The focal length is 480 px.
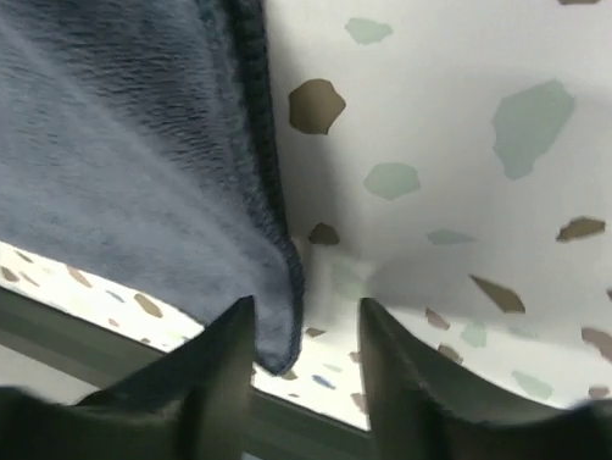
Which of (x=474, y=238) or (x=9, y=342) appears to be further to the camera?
(x=9, y=342)

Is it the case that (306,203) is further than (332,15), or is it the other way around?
(306,203)

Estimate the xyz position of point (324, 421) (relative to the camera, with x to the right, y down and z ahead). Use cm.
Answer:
(1.0, 10.0, 24.5)

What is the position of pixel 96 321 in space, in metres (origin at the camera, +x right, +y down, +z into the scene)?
(-0.121, 0.053, 0.276)

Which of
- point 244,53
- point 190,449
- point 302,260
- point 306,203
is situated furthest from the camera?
point 302,260

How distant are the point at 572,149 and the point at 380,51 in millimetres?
41

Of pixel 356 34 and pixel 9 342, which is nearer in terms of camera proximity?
pixel 356 34

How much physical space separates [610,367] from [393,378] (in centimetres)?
7.4

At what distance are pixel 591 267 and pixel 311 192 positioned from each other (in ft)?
0.23

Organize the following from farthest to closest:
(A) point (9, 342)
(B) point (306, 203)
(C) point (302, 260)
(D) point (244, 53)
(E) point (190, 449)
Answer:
(A) point (9, 342)
(C) point (302, 260)
(B) point (306, 203)
(D) point (244, 53)
(E) point (190, 449)

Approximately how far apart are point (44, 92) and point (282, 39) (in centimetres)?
7.4

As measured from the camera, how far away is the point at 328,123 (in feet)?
0.36

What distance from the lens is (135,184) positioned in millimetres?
148

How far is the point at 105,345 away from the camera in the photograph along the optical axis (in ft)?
0.97

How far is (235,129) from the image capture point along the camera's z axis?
108 mm

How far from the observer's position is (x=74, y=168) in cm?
15.1

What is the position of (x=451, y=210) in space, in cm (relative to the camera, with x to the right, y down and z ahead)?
(3.4, -0.5, 11.3)

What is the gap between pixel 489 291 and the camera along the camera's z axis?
0.13 m

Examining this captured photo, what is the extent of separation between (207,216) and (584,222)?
95 millimetres

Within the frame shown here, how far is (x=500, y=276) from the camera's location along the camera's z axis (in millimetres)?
123

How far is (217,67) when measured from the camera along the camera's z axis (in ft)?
0.33

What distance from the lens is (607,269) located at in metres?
0.11

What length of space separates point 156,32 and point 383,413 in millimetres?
97
